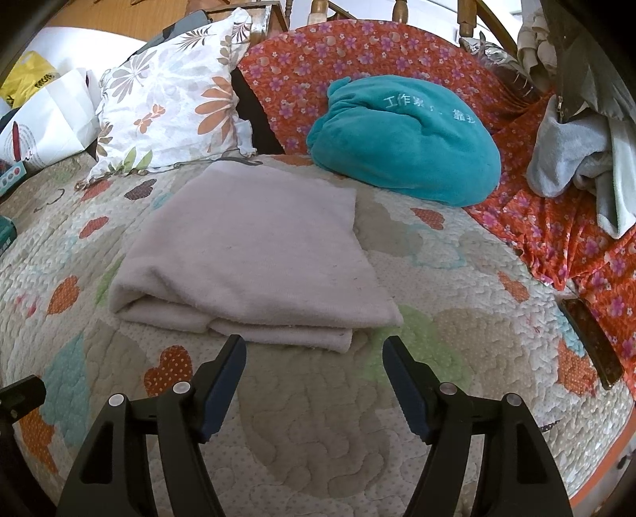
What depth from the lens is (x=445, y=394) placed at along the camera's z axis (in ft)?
0.22

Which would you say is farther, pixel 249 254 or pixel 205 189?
pixel 205 189

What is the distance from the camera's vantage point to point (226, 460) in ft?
0.33

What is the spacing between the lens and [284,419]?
4.95 inches

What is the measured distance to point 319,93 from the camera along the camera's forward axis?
0.44 meters

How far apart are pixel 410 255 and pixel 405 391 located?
0.21m

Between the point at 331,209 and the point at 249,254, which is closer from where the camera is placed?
the point at 249,254

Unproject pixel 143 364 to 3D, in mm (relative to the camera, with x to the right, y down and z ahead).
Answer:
(-121, 64, 134)

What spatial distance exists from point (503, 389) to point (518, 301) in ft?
0.47

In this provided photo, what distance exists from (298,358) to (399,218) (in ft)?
0.84

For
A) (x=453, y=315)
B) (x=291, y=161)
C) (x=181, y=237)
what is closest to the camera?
(x=181, y=237)

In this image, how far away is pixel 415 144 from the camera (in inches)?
12.76

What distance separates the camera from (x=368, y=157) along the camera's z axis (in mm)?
350

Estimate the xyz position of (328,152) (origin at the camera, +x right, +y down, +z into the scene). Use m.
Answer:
(0.024, -0.211, 0.389)

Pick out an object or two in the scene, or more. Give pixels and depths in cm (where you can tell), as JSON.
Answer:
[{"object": "floral pillow", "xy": [171, 103], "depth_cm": 35.5}, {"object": "pale pinkish-white cloth", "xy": [254, 254], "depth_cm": 18.1}, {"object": "heart-patterned quilt", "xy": [456, 286], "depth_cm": 23.7}, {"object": "phone", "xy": [592, 341]}, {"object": "orange floral sheet", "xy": [576, 238]}, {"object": "teal plush cushion", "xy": [405, 139], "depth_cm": 32.5}]

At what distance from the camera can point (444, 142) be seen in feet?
1.03

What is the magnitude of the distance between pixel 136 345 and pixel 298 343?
125 mm

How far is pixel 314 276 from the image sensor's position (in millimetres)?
178
